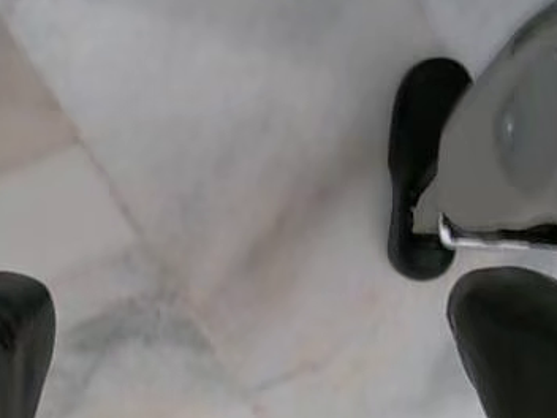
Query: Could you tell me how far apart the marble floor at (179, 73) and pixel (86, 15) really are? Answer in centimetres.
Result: 9.7cm
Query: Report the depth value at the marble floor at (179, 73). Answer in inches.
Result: 22.8in
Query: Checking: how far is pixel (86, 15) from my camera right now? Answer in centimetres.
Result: 57.0cm
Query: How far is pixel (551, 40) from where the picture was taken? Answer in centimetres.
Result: 24.4cm
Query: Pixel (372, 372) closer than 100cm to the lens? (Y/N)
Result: Y
